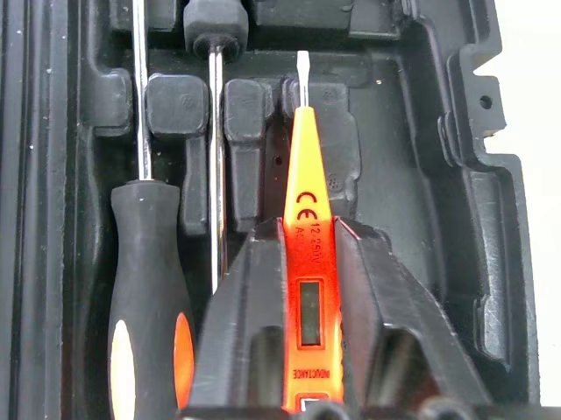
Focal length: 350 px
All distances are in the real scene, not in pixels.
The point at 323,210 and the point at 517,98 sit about 12 cm from each other.
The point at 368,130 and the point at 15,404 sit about 14 cm from each other.
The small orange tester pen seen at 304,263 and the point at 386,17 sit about 10 cm from each other.
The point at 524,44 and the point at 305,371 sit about 17 cm from each other.
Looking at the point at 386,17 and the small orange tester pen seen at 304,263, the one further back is the point at 386,17.
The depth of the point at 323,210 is 10 cm.
